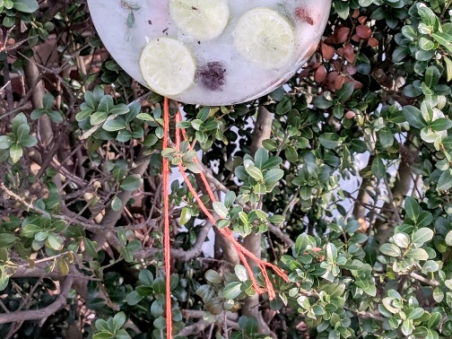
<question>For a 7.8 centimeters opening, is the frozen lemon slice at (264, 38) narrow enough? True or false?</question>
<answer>true</answer>
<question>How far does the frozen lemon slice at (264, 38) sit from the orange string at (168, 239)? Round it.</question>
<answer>Somewhere around 19 centimeters.</answer>
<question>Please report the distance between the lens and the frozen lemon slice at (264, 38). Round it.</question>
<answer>About 79 centimeters.</answer>
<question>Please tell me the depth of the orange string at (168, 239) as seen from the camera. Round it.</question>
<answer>I'd estimate 84 centimeters.</answer>
